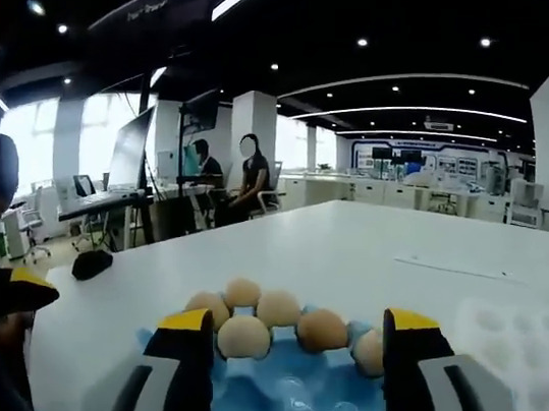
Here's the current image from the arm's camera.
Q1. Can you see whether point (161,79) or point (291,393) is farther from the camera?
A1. Point (161,79)

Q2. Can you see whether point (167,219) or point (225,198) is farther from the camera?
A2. Point (225,198)

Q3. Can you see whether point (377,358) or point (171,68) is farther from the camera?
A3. Point (171,68)

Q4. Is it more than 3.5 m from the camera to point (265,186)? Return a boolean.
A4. False

